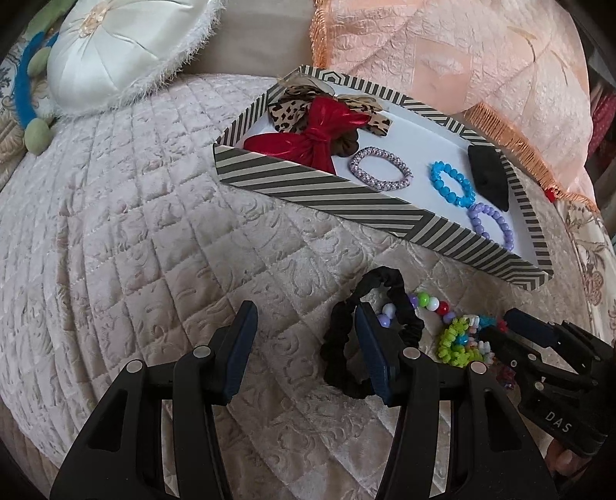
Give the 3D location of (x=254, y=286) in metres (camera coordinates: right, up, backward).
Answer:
(-0.029, -0.020, -0.133)

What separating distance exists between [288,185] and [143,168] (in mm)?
140

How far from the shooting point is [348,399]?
0.106 meters

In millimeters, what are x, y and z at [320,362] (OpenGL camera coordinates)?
(8, -58, -116)

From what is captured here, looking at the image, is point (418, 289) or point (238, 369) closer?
point (238, 369)

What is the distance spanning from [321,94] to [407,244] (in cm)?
17.1

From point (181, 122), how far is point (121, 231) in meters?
0.152

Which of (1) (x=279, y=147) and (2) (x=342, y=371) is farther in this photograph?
(1) (x=279, y=147)

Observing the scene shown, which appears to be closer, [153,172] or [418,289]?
[418,289]

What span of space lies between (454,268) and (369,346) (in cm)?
12.2

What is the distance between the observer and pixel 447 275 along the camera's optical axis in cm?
16.0

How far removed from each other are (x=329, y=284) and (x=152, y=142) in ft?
0.727

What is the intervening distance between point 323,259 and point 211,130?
18.1cm

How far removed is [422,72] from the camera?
267 mm

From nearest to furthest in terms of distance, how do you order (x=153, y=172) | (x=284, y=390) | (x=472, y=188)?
(x=284, y=390), (x=153, y=172), (x=472, y=188)

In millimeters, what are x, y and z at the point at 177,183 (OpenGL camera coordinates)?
(-103, 56, -167)

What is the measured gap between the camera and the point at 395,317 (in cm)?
12.9

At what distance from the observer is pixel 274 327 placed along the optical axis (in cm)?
12.3

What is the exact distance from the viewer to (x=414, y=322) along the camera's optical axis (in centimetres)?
11.8

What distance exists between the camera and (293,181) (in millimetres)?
148

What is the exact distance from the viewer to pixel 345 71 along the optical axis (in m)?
0.293

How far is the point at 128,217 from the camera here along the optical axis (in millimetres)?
144

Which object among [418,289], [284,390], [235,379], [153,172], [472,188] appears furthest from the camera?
[472,188]
